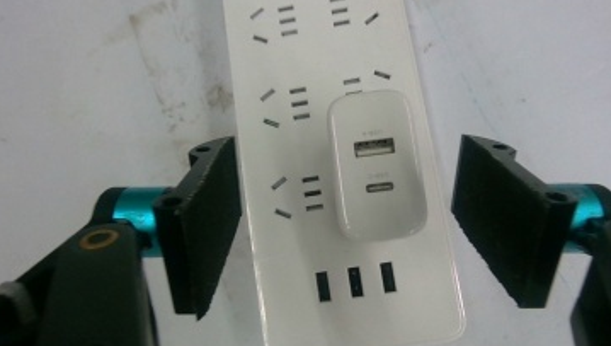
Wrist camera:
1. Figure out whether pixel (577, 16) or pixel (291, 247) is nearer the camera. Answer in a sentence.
Pixel (291, 247) is the nearer one.
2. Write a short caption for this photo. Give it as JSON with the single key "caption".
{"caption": "A white charger on a white power strip, between two black gripper jaws"}
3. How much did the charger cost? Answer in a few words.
Can't tell from the photo.
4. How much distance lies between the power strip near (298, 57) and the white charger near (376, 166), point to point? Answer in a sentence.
It comes to 8.4 centimeters.
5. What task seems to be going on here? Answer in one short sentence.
The gripper seems to be plugging in or unplugging a charger at a power strip.
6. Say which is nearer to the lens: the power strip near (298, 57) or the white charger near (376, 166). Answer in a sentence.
The closer one is the white charger.
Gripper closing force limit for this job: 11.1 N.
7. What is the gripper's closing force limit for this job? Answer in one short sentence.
The closing force limit is 11.1 N.
